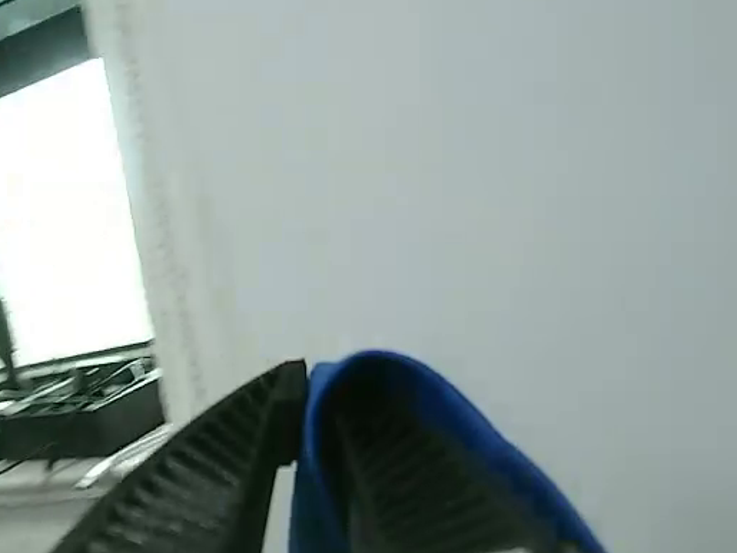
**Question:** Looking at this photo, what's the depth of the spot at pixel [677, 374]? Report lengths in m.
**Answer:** Maybe 0.514 m.

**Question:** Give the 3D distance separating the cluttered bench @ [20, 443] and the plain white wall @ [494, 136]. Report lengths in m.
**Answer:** Looks like 0.794 m.

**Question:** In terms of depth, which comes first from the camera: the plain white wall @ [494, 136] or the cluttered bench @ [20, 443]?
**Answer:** The nearer one is the plain white wall.

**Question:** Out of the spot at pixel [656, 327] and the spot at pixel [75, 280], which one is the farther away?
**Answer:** The spot at pixel [75, 280], by depth.

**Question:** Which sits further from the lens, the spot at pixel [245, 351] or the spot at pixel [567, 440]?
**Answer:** The spot at pixel [245, 351] is further away.

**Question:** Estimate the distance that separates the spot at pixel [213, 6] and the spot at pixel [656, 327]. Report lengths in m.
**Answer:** It's about 0.502 m.

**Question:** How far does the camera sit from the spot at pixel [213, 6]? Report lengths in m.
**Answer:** 0.635 m from the camera.

